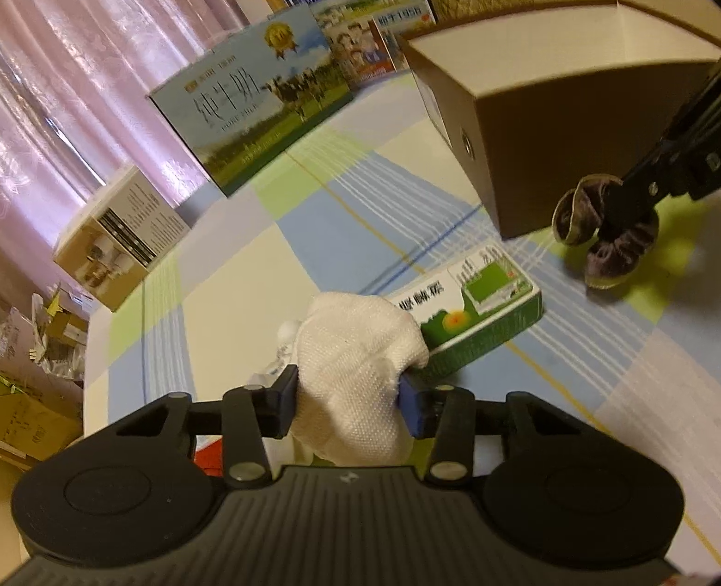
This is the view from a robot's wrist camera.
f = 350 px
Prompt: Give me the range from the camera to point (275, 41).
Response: 39.1 cm

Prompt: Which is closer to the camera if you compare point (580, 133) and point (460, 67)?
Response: point (580, 133)

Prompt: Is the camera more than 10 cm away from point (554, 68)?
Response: yes

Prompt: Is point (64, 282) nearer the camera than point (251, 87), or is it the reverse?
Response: point (251, 87)

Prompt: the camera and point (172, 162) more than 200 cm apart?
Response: no

